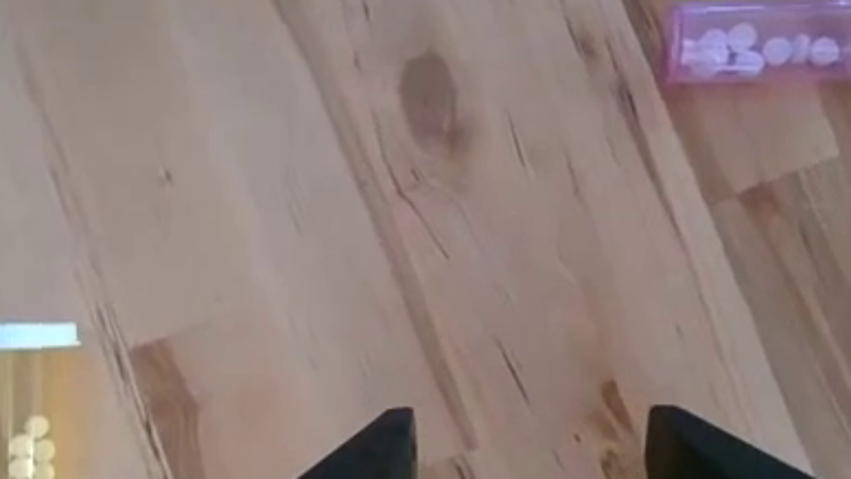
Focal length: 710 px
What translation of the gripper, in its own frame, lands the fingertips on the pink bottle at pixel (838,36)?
9 cm right, 6 cm up and 12 cm forward
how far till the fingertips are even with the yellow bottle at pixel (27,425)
8 cm
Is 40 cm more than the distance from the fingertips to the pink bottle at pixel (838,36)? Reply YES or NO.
YES
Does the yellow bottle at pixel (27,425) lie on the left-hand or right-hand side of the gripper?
left
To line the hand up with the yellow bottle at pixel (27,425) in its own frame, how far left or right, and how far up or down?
14 cm left and 5 cm down
